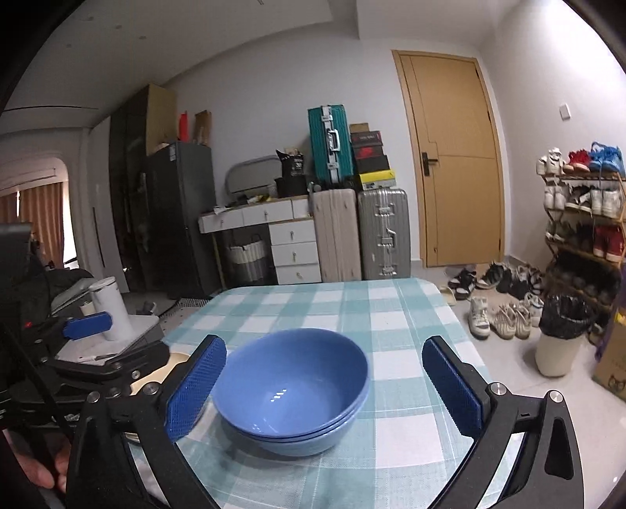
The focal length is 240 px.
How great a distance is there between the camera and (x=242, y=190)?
2094 mm

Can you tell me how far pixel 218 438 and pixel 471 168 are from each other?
2465 mm

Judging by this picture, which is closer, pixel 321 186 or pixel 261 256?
pixel 321 186

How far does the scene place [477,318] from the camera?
3.495 feet

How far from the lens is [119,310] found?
66.5 cm

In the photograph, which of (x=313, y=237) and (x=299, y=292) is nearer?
(x=299, y=292)

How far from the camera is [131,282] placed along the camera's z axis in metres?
2.21

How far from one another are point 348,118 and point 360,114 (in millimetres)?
116

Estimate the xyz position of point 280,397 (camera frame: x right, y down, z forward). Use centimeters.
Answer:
(-5.6, 16.3, 27.8)

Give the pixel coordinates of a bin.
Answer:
(560, 337)

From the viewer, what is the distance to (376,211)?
1.57m

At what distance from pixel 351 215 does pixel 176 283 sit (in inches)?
68.89

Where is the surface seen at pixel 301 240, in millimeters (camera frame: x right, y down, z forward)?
(-164, -222, 1742)

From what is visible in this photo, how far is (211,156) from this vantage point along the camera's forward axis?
207.1 centimetres

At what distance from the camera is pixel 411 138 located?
1799 millimetres

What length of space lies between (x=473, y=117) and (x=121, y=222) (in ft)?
12.64

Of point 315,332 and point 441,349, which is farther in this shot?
point 315,332

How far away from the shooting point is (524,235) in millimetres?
1636
